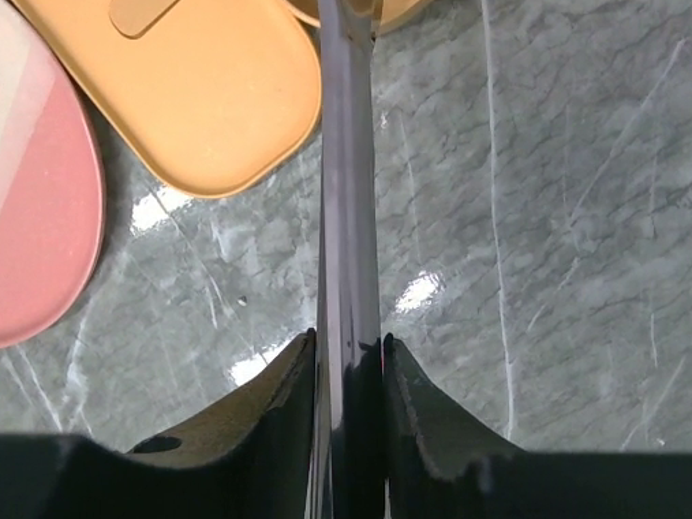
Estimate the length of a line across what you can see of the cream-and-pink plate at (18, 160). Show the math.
Actual size ≈ 17.0 cm
Edge pixels: (21, 17), (21, 340)
Apparent size = 340 − 17 = 323 px
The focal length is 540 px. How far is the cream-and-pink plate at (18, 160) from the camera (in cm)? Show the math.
Distance = focal length × actual size / apparent size = 540 × 17.0 / 323 = 28.4 cm
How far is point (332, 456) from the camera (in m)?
0.123
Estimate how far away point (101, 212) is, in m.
0.270
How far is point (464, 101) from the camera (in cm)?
24.9
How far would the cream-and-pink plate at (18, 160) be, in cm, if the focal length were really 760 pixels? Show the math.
Distance = focal length × actual size / apparent size = 760 × 17.0 / 323 = 40.0 cm
